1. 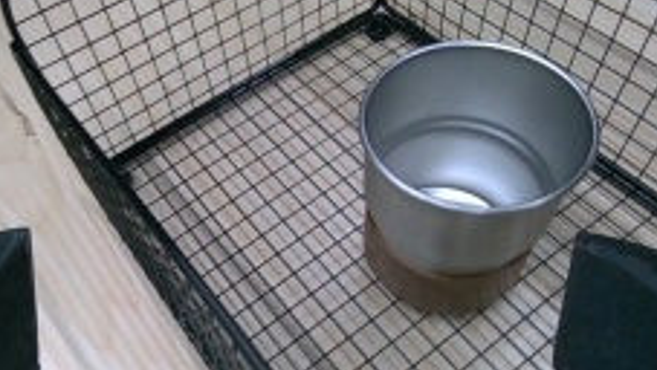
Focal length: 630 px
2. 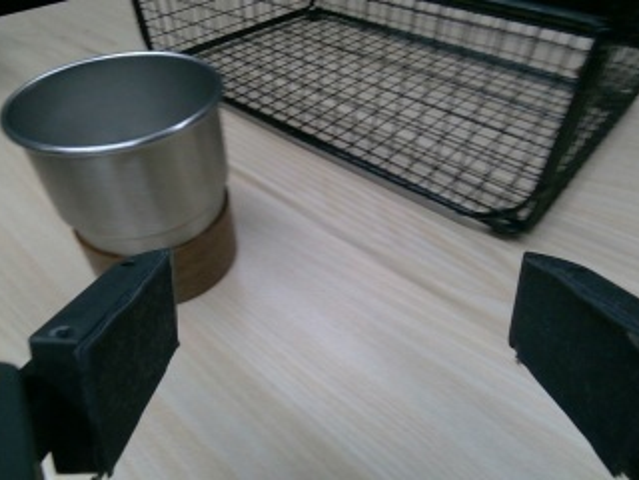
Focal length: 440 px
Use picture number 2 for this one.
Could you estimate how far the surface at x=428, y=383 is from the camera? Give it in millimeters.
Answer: about 166mm
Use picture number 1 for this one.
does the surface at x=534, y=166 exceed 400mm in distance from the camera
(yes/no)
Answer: no
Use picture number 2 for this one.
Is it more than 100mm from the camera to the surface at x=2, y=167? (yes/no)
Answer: yes
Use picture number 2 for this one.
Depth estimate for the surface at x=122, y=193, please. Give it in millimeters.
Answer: about 143mm
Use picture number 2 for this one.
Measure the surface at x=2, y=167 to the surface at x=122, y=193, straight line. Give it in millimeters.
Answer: about 183mm
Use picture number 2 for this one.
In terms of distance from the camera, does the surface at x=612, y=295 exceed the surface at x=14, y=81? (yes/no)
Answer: no
